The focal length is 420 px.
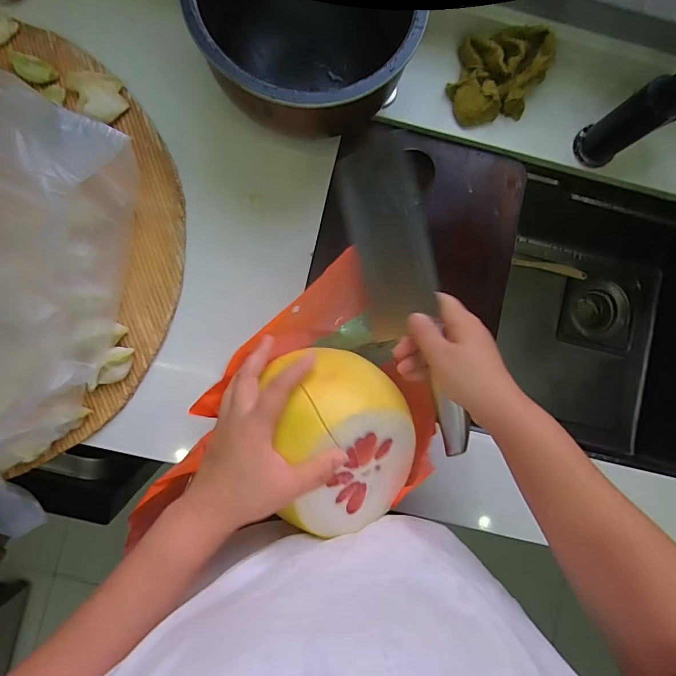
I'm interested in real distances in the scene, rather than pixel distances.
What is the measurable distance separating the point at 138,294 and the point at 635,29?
2.199 ft

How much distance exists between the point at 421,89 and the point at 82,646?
2.050 feet

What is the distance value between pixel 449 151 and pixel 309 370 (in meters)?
0.37

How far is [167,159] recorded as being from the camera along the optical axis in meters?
0.49

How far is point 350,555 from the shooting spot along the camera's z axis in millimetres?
315

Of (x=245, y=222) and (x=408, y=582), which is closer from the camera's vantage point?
(x=408, y=582)

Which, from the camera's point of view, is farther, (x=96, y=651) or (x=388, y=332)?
(x=388, y=332)

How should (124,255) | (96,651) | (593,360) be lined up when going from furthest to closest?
(593,360) > (124,255) > (96,651)

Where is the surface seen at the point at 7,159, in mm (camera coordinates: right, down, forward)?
(-294, -158, 375)

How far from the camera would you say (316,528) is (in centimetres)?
35.8

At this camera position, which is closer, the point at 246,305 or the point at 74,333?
the point at 74,333

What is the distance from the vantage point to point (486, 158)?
1.776ft

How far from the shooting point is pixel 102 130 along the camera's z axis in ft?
1.34

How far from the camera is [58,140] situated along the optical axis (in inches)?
15.44

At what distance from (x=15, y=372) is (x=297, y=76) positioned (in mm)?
447

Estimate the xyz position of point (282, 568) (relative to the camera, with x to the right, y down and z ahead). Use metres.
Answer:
(-0.039, 0.161, 0.295)

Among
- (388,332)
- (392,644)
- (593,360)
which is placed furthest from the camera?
(593,360)

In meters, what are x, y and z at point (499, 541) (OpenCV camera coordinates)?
(0.210, 0.265, 0.549)

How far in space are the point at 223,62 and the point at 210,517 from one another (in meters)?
0.39

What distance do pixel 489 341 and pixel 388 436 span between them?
0.12m

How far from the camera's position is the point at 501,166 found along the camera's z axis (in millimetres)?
542

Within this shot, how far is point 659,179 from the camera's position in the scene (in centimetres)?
55.9

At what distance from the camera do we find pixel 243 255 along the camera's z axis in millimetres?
554
